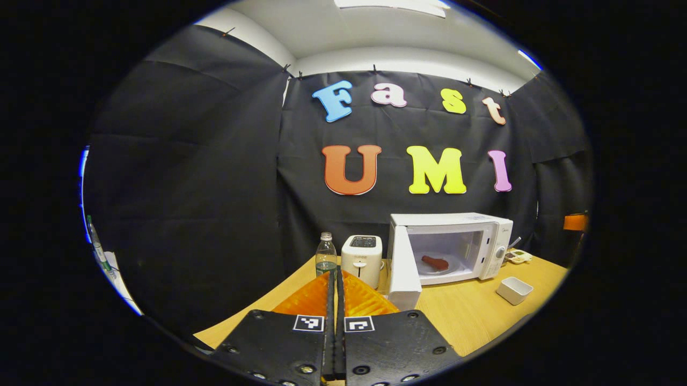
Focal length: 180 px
Which object, the point at (264, 265) or the point at (239, 235), has more distance to the camera?
point at (264, 265)
Along the viewing direction, how far away is the point at (351, 122) (millimetres)?
862
For this image, is the camera closer to the point at (381, 253) or not, when compared with the point at (447, 195)? (Y/N)
Y
The point at (350, 246) — depth (millimetres)?
475
